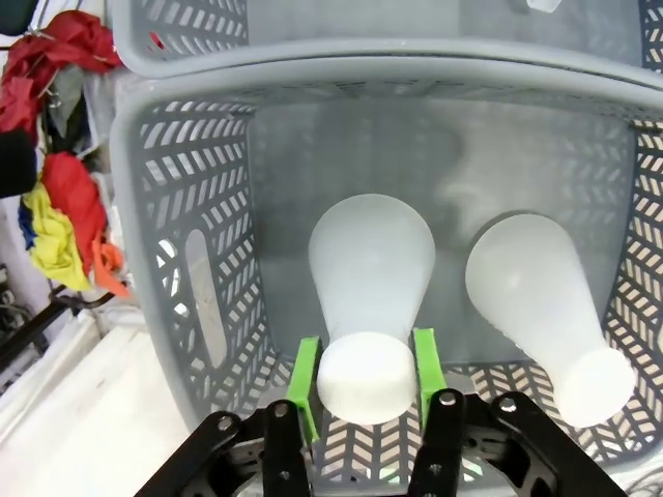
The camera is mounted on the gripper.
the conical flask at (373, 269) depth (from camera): 0.173 m
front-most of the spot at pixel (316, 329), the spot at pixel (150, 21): the spot at pixel (150, 21)
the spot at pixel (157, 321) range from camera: 0.157 m
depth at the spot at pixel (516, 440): 0.083 m
